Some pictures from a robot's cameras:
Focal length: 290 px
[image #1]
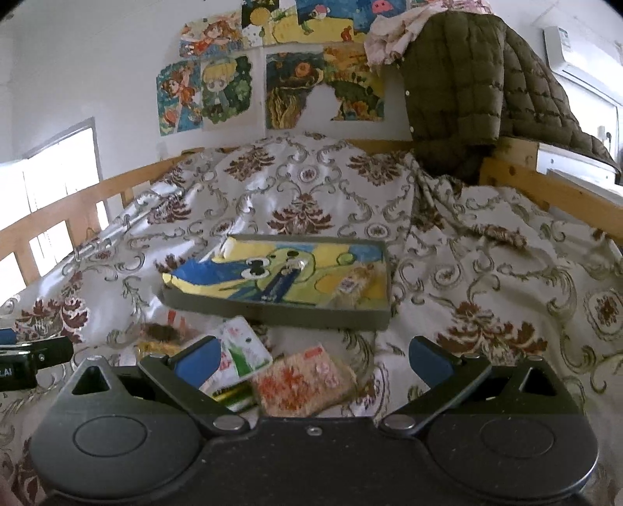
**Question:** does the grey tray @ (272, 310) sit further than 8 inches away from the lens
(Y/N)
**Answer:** Y

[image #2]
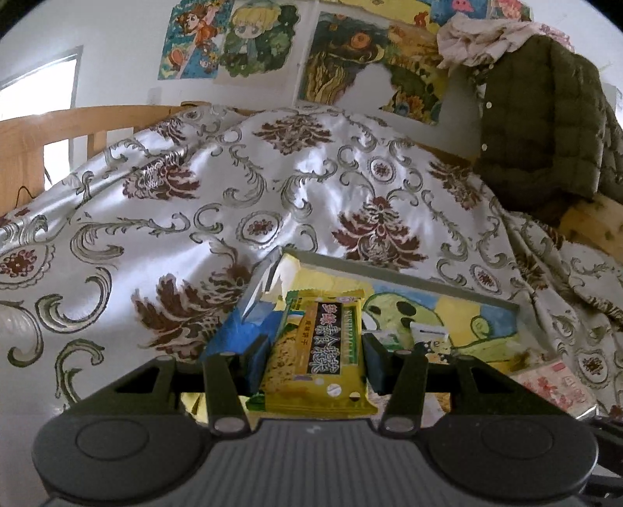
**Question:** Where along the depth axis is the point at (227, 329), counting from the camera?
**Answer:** Roughly 7.8 inches

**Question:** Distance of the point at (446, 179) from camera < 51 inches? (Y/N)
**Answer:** Y

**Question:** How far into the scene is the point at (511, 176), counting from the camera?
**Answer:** Roughly 25.6 inches

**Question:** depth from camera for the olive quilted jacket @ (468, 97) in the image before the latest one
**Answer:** Roughly 25.3 inches

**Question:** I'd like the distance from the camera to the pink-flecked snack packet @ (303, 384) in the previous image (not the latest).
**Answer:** Roughly 11.4 inches

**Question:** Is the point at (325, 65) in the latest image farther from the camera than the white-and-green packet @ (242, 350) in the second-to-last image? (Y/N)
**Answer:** Y

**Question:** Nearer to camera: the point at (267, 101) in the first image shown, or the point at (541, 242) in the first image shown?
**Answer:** The point at (541, 242) in the first image shown

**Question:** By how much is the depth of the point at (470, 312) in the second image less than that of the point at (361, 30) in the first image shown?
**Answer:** 24.4 inches

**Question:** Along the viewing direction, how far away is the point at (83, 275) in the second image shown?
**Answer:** Roughly 7.0 inches

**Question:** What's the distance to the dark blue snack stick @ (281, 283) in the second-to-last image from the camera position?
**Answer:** Roughly 19.1 inches

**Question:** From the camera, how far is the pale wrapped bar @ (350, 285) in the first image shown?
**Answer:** Roughly 16.7 inches

